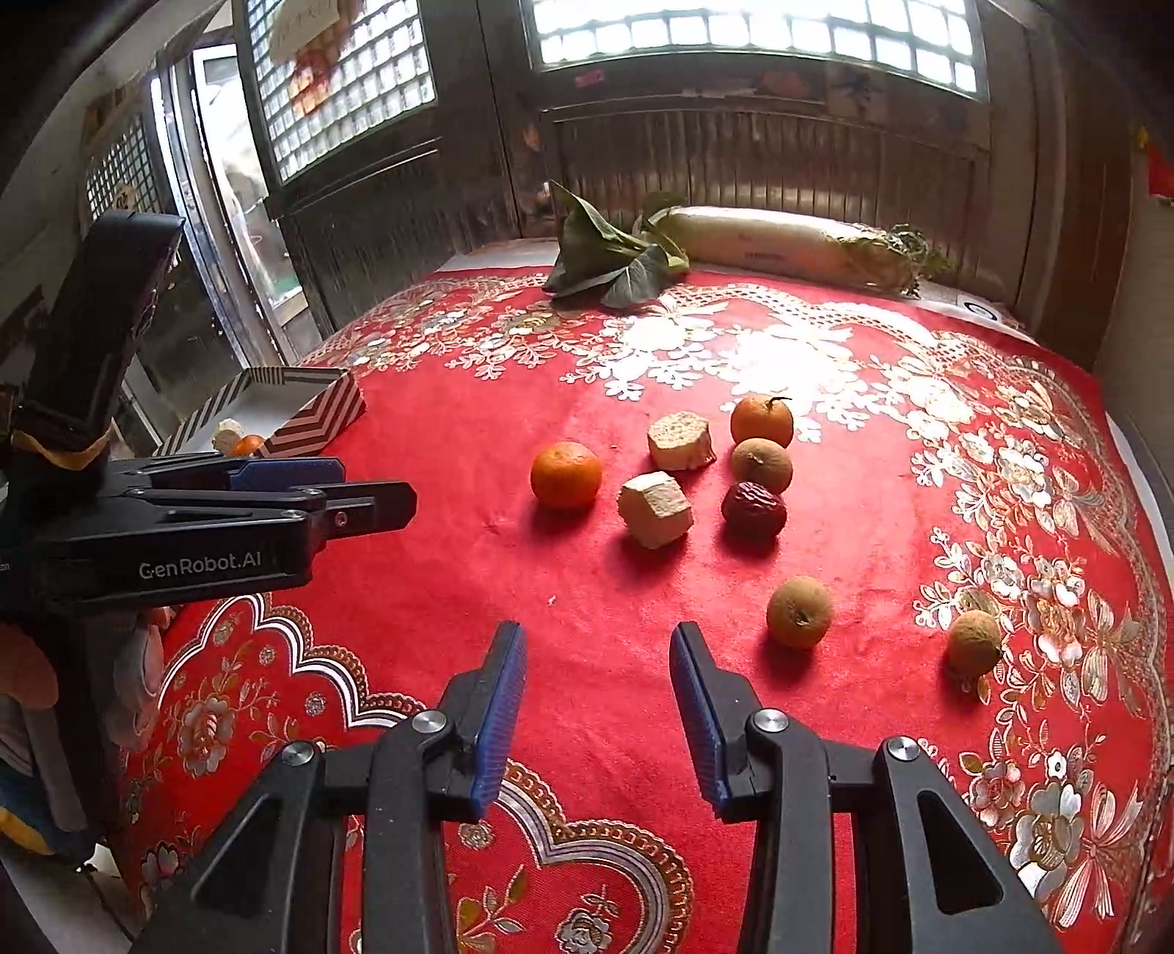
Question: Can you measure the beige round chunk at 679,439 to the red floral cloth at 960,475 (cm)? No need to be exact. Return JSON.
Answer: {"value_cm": 16}

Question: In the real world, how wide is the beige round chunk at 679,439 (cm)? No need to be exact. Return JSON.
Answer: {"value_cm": 3}

